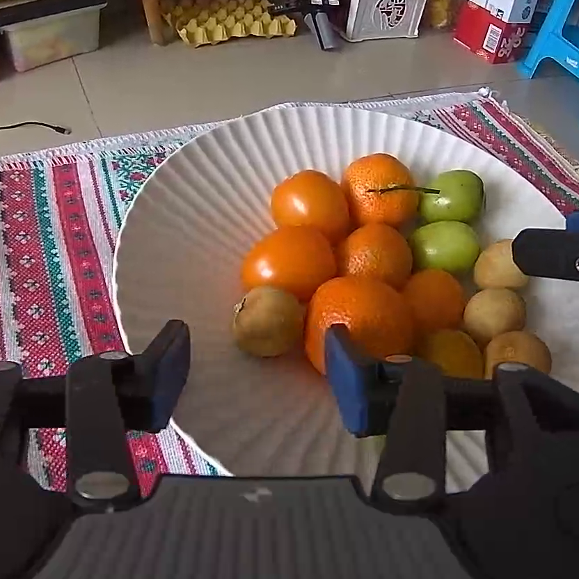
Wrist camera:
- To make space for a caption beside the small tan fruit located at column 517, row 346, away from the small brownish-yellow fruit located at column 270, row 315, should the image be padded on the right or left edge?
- right
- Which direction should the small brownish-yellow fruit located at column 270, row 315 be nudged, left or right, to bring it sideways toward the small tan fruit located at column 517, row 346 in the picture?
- right
